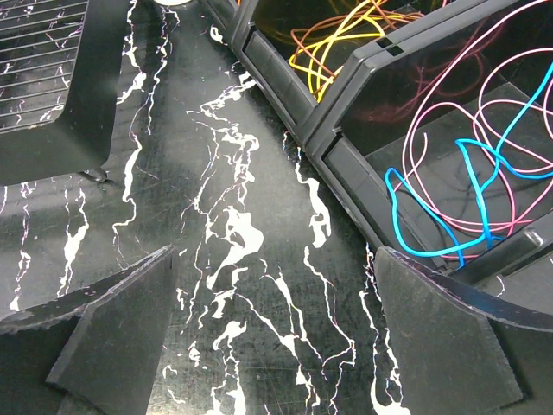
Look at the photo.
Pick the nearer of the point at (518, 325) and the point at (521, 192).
The point at (518, 325).
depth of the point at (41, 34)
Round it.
37 centimetres.
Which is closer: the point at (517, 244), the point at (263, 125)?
The point at (517, 244).
